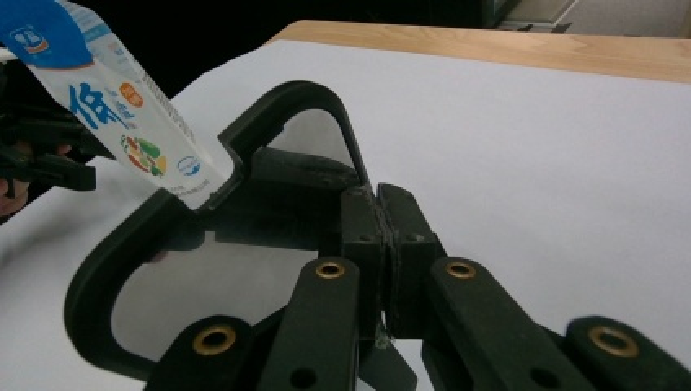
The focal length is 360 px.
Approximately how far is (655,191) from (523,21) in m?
1.599

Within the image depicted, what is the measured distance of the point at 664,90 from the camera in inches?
9.57

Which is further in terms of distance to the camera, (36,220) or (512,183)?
(36,220)

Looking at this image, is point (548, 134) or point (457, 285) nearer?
point (457, 285)

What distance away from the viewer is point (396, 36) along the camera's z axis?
18.10 inches

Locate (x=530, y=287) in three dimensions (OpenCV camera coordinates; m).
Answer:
(0.099, 0.049, 0.188)

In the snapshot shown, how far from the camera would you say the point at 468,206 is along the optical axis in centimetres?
23.4

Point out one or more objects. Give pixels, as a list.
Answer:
- lid [105,269]

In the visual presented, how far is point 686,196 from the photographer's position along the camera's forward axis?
19.2 cm

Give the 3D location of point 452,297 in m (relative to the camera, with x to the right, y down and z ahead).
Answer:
(0.019, 0.019, 0.064)

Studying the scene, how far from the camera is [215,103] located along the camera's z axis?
0.464m

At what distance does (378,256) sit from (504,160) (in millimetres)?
204

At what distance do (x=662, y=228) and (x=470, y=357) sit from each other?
0.646 feet

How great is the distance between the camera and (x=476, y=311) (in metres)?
0.060

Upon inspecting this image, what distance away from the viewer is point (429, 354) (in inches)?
2.99

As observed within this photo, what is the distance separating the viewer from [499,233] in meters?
0.214

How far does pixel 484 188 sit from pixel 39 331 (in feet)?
1.213

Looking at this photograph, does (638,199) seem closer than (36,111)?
Yes
